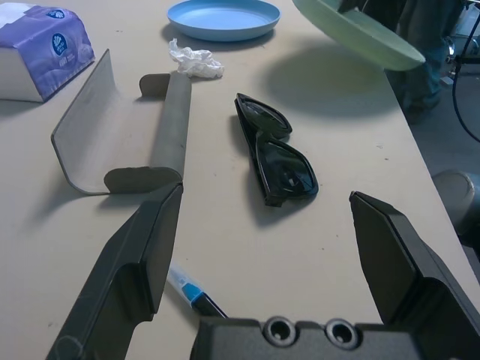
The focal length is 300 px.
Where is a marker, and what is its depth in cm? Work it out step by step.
Location: (189, 289)
Opposite edges: (186, 302), (201, 288)
Apparent size = √((201 - 186)² + (302 - 288)²) = 21 px
True size ≈ 1.2 cm
Depth = focal length × true size / apparent size = 300 × 1.2 / 21 = 17.1 cm
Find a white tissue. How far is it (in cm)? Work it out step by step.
Location: (196, 63)
Opposite edges: (169, 53), (223, 72)
Apparent size = √((223 - 169)² + (72 - 53)²) = 57 px
True size ≈ 7.1 cm
Depth = focal length × true size / apparent size = 300 × 7.1 / 57 = 37.4 cm
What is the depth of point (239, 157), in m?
0.279
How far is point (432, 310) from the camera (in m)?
0.077
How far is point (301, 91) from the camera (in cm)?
37.0
